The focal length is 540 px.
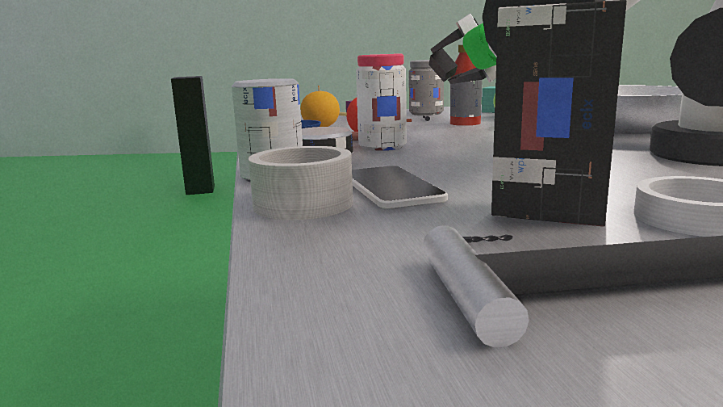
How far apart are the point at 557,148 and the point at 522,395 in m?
0.249

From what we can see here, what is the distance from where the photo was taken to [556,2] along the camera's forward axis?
1.633ft

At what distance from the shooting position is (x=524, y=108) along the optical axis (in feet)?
1.410

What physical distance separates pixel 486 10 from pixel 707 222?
0.913 feet

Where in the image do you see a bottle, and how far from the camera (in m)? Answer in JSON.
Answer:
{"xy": [465, 94], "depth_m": 0.960}

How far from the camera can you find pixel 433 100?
3.675ft

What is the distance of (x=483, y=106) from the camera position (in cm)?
114.3

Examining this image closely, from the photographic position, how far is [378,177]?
581mm

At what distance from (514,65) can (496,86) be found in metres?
0.021

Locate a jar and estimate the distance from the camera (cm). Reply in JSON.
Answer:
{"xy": [424, 90], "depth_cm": 111.3}

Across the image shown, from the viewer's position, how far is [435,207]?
494 mm

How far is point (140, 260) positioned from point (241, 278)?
194.8 centimetres

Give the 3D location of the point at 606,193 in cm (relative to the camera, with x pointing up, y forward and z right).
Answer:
(0.8, 42.1, 19.0)

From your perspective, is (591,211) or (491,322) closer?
(491,322)

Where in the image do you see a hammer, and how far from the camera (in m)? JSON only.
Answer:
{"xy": [555, 274], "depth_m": 0.307}

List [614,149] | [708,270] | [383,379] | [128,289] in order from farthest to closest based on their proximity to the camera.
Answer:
[128,289], [614,149], [708,270], [383,379]

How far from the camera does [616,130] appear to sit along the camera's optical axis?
0.832 m

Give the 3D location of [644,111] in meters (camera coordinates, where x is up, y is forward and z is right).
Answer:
(0.131, 0.780, 0.406)

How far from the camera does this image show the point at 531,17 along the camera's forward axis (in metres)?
0.410
